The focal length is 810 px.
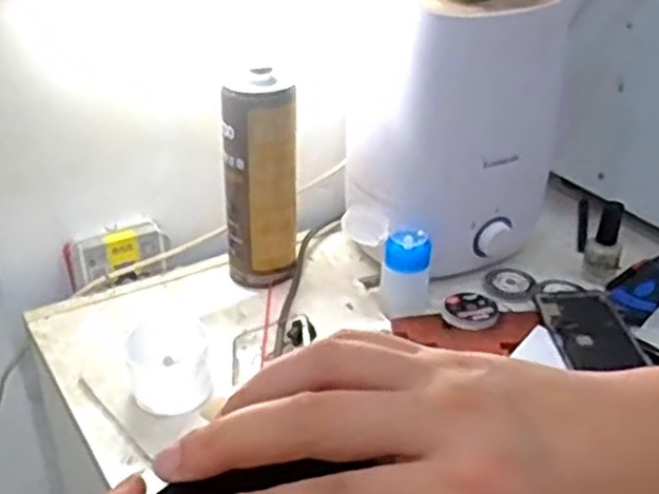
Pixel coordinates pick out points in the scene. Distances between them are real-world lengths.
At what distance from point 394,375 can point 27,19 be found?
19.24 inches

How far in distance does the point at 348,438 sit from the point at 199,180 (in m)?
0.529

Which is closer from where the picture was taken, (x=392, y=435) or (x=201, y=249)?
(x=392, y=435)

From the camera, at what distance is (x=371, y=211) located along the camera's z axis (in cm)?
73.2

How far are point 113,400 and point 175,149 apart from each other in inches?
9.27

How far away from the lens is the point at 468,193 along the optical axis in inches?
27.84

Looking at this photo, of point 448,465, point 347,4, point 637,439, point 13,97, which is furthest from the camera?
point 347,4

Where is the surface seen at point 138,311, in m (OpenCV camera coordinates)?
(-0.174, 0.059, 0.731)

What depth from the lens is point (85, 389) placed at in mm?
626

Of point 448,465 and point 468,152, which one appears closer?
point 448,465

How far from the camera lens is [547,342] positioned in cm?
68.0

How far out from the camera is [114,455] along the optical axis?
57.7 centimetres

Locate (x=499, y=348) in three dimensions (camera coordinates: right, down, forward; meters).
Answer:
(0.139, 0.084, 0.678)

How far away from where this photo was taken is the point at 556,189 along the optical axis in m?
0.893

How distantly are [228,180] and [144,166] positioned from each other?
82 millimetres

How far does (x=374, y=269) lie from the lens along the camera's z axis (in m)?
0.772

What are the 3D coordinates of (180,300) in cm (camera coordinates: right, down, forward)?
(-13.9, 5.0, 74.8)

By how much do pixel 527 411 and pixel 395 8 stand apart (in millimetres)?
508

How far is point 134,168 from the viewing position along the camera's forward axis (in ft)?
2.381

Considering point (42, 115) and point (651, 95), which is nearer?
point (42, 115)

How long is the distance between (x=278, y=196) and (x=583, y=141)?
336 millimetres

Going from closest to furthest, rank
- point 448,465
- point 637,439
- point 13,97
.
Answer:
1. point 448,465
2. point 637,439
3. point 13,97

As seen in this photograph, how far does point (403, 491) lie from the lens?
0.243 metres
